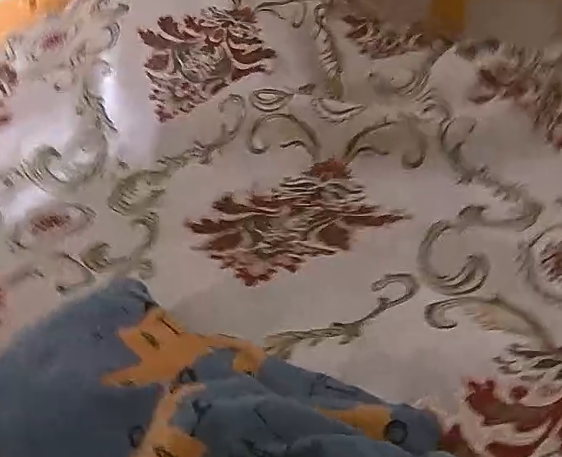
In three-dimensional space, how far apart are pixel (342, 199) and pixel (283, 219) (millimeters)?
Around 63 millimeters.
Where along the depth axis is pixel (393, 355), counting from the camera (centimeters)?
Approximately 29.3 centimeters.
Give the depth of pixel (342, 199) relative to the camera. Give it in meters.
Somewhere near 0.507 meters.
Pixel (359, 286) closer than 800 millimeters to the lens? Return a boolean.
true
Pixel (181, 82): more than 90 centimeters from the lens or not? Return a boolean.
false
